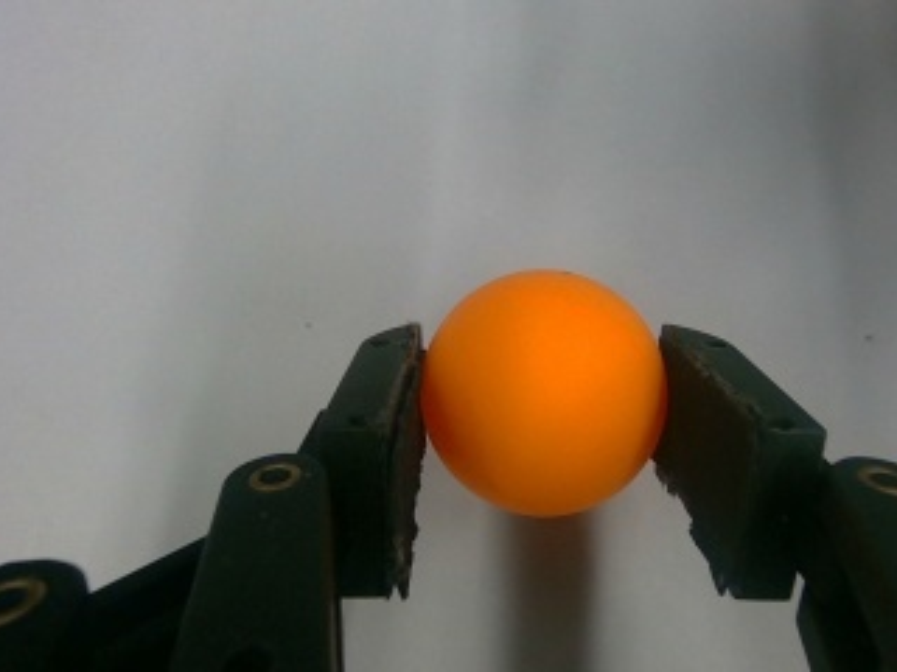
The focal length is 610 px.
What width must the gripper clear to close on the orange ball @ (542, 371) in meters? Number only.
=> 0.033
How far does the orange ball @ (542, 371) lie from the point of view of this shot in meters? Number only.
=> 0.075
